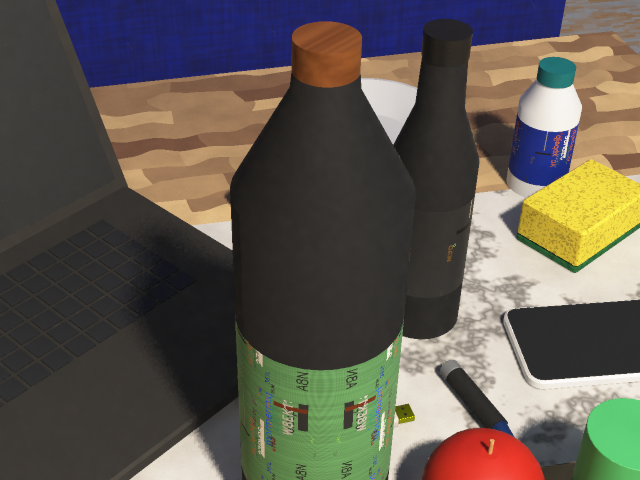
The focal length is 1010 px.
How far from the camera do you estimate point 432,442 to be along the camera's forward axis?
659 millimetres

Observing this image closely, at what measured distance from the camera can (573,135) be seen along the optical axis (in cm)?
84.5

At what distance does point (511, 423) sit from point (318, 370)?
229 millimetres

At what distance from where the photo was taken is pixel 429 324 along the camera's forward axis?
72.7 cm

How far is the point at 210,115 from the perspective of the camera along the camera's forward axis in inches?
38.46

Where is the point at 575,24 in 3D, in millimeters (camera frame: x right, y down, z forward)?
(703, -593, 2785)

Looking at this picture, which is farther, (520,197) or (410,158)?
(520,197)

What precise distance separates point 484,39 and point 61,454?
82.4cm

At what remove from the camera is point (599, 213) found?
0.79m

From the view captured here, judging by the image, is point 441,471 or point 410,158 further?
point 410,158

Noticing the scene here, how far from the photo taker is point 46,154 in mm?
806

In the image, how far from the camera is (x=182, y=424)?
0.65 meters

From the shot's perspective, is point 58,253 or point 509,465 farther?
point 58,253

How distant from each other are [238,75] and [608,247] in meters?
0.42

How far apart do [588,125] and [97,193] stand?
1.541 feet

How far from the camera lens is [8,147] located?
783 mm

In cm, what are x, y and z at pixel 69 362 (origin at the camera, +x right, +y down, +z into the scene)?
(-17.1, 8.4, 69.3)

